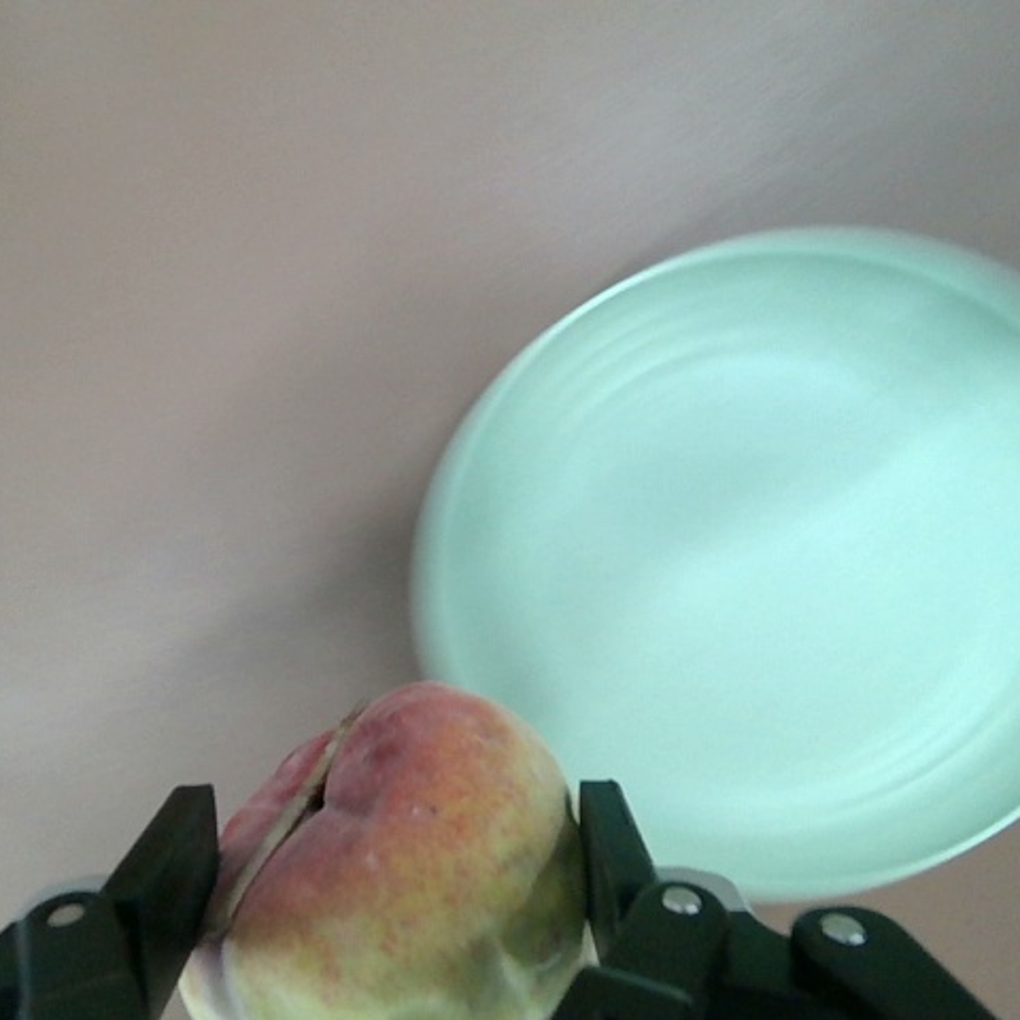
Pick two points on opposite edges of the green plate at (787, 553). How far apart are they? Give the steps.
True size ≈ 23.4 cm
Opposite edges: (769, 234), (769, 899)
Size in the image = 899 − 234 = 665 px
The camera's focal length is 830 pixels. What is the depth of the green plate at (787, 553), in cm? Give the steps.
Distance = focal length × true size ÷ size in the image = 830 × 23.4 ÷ 665 = 29.2 cm
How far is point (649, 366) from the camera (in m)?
0.272
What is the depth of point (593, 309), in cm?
26.0
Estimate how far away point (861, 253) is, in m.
0.247
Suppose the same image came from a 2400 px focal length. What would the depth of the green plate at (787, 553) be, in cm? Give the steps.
Distance = focal length × true size ÷ size in the image = 2400 × 23.4 ÷ 665 = 84.5 cm
